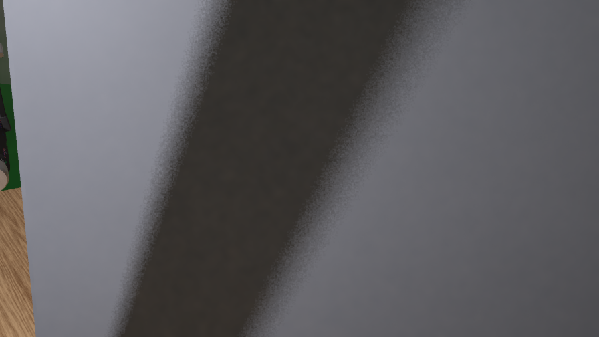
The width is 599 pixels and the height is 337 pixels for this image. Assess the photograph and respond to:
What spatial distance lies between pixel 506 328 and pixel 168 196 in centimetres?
22.0

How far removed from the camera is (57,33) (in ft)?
0.77

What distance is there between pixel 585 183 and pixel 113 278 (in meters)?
0.28

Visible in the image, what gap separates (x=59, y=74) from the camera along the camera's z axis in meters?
0.24

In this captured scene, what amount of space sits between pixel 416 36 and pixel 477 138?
6.2cm

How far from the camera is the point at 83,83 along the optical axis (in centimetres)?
24.4

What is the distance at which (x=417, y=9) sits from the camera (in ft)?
0.69

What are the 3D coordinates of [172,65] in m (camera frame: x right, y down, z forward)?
(-0.066, -0.054, 0.235)

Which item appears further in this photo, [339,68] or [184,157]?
[184,157]

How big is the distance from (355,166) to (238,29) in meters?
0.09

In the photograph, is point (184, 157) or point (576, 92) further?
point (184, 157)

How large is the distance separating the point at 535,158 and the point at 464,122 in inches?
1.67

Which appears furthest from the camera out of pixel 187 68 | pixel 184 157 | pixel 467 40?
pixel 184 157

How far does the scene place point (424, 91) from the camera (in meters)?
0.23

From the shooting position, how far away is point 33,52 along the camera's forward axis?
24.0 centimetres

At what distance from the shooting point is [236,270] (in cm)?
28.2

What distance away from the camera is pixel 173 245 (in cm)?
28.0

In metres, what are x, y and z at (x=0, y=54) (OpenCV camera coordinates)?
(-0.324, -0.123, 0.490)

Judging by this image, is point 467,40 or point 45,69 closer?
point 467,40

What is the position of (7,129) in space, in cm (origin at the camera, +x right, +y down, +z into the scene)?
(-36.6, -4.9, 56.6)

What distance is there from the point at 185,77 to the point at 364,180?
110 millimetres

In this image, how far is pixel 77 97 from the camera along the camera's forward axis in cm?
24.8

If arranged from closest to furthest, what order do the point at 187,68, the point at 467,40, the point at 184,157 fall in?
the point at 467,40
the point at 187,68
the point at 184,157
